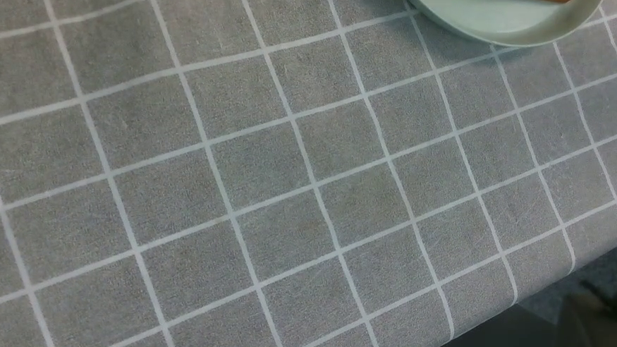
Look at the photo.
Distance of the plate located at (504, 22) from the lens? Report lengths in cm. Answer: 40.4 cm or so.
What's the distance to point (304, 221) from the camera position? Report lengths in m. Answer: About 0.345 m.
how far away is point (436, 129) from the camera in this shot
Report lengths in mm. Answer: 378 mm or so.
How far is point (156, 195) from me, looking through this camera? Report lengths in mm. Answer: 322 mm from the camera.
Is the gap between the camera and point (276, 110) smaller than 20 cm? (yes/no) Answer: No
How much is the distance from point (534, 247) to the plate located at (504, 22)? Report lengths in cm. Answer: About 14.5 cm.
